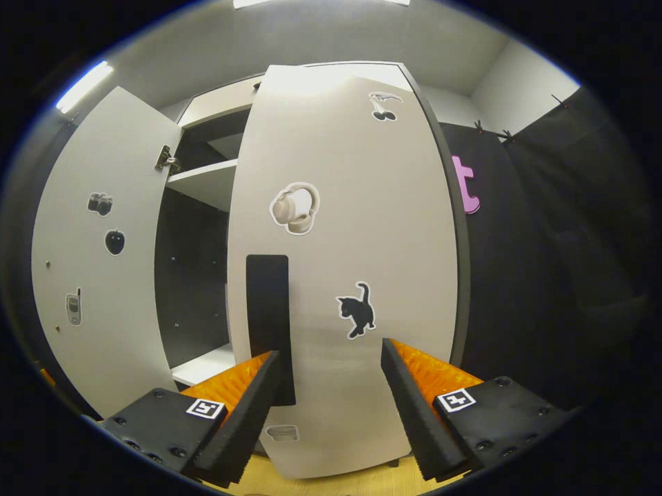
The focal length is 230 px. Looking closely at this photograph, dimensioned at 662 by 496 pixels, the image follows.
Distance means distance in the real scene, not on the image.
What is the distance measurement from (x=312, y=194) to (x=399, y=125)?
0.564 feet

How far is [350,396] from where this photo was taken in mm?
199

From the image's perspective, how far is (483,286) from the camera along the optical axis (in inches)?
26.86

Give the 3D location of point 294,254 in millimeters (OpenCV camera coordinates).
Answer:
(-37, 8, 226)

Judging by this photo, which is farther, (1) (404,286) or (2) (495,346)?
(2) (495,346)

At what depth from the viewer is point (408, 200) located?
0.232 metres

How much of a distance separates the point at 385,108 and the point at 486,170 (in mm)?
794

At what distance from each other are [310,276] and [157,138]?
44.6cm

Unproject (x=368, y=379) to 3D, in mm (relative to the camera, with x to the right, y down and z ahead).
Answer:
(43, 165, 202)

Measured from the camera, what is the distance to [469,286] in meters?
0.216

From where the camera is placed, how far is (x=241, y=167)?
24.0 cm

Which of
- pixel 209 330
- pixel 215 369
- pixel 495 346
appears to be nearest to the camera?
pixel 215 369

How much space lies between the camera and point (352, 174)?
9.35 inches

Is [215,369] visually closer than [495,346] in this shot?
Yes

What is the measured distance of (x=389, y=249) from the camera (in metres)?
0.225

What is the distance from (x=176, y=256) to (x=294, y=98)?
1.428ft

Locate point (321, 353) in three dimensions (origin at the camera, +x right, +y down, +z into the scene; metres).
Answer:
(-0.010, 0.126, 0.208)

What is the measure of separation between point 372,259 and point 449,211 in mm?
114

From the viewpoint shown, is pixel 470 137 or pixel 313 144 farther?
pixel 470 137

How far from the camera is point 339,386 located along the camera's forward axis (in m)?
0.202

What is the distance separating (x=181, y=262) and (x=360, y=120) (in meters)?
0.487

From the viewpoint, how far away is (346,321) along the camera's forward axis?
0.213m

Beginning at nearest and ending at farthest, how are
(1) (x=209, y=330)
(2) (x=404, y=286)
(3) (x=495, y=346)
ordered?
(2) (x=404, y=286) → (1) (x=209, y=330) → (3) (x=495, y=346)
